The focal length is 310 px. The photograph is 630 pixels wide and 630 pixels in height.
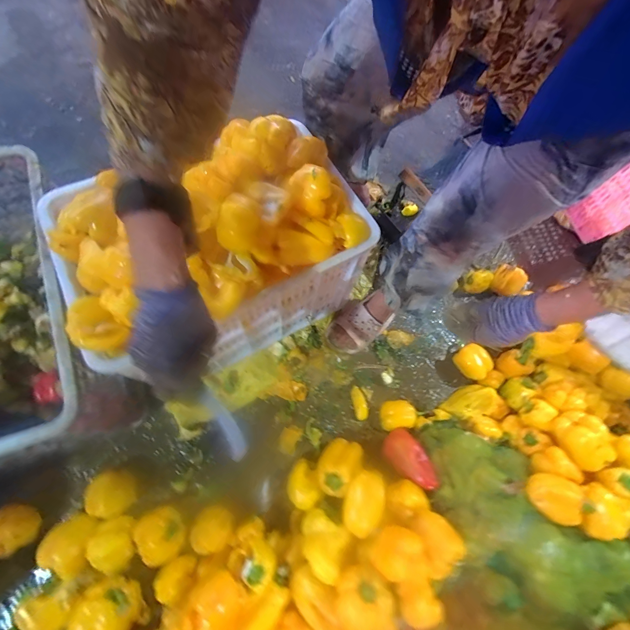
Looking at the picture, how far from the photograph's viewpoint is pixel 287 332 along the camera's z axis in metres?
0.74

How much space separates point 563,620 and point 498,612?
12.0 cm

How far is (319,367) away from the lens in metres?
0.76

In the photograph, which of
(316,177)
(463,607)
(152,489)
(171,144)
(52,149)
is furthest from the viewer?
(52,149)

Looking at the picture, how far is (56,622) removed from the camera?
516 mm

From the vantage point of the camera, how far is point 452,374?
79.3cm

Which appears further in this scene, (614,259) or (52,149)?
(52,149)

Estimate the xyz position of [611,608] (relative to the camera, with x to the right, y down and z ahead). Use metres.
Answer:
(0.514, 0.509, 0.530)

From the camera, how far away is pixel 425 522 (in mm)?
548

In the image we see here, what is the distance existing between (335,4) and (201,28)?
53.97 inches

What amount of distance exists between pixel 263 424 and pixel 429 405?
40.8 centimetres

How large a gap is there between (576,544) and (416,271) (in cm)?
56.9

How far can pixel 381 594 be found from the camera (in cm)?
49.6

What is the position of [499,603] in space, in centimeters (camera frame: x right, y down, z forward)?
(30.3, 47.5, 50.3)

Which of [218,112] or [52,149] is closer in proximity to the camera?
[218,112]

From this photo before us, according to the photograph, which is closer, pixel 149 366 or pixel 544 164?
pixel 149 366

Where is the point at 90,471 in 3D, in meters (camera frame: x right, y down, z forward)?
(-0.470, 0.328, 0.641)

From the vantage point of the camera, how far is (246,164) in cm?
48.4

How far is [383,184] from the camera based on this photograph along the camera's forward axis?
944 millimetres

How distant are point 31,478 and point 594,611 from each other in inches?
43.44

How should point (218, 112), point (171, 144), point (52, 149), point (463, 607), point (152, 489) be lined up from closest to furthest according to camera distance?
point (171, 144)
point (218, 112)
point (463, 607)
point (152, 489)
point (52, 149)

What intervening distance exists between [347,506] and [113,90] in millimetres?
668

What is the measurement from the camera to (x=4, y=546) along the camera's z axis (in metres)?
0.52
